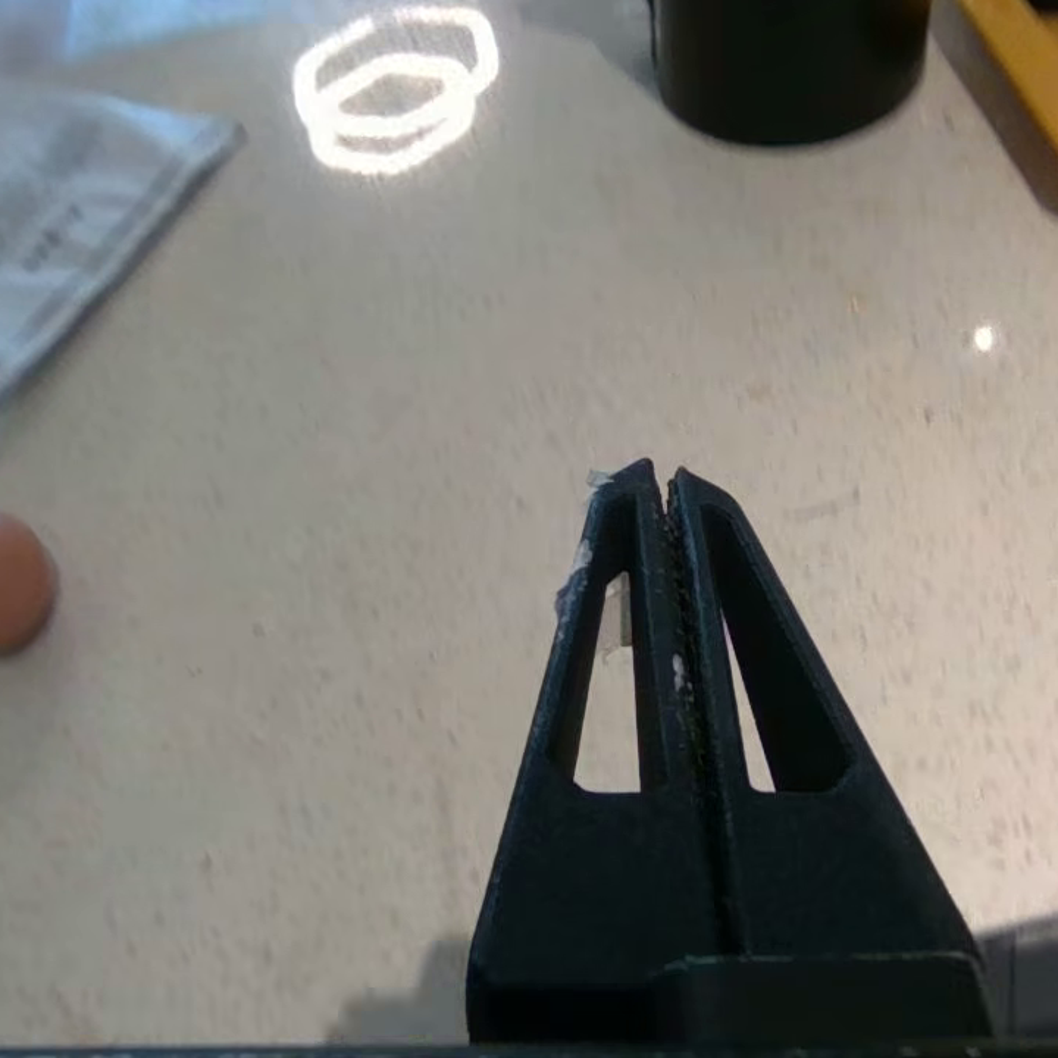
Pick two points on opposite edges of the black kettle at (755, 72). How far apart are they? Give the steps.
Physical size ≈ 12.3 cm
Edges: (657, 72), (919, 72)
Size in the image = 919 - 657 = 262 px
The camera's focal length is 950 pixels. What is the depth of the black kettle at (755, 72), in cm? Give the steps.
Depth = focal length · physical size / size in the image = 950 · 12.3 / 262 = 44.6 cm
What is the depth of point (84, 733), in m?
0.354
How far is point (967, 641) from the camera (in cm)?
31.7
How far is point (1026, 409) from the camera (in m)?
0.358
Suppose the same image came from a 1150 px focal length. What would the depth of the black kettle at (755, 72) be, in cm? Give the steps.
Depth = focal length · physical size / size in the image = 1150 · 12.3 / 262 = 54.0 cm
